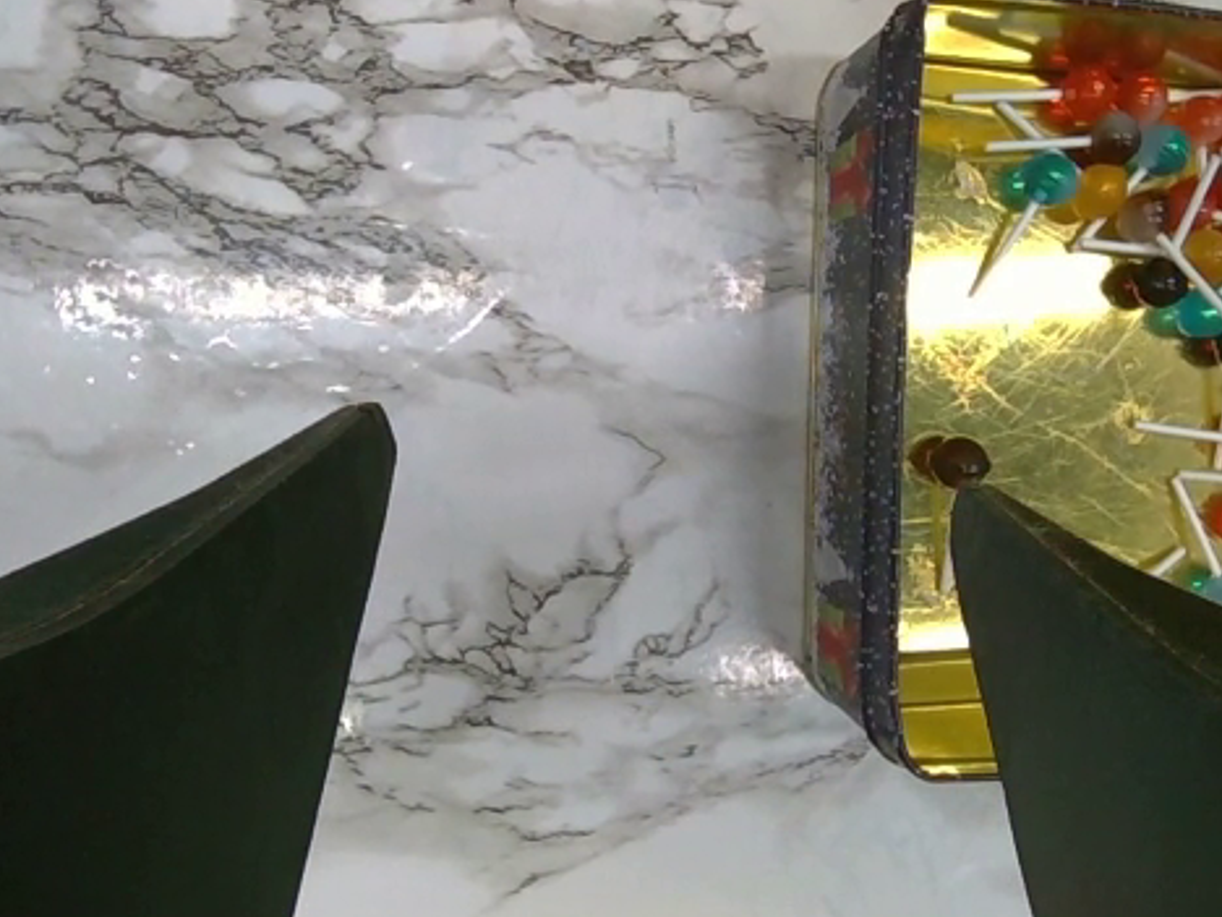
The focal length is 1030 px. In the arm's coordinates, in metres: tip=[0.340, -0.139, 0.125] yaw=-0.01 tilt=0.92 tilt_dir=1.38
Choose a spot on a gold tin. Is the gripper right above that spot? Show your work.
Gold tin: pixel (1045, 372)
Where the gripper would land: (581, 470)
Gap right in the picture: about 0.125 m
Gap up in the picture: about 0.025 m
Picture right, in the arm's axes = (cos(yaw), sin(yaw)) = (cos(-0.01), sin(-0.01)) = (1.000, -0.010)
Picture up, in the arm's axes = (-sin(yaw), cos(yaw)) = (0.010, 1.000)
Move = gap right * picture right + gap up * picture up = 0.125 * (1.000, -0.010) + 0.025 * (0.010, 1.000) = (0.125, 0.024) m
Target = tip + move = (0.340, -0.139) + (0.125, 0.024) = (0.465, -0.115) m
Length of the move = sqrt(0.125^2 + 0.024^2) = 0.127 m
Lined up (within 0.02 m)? 0.127 >= 0.02, so no
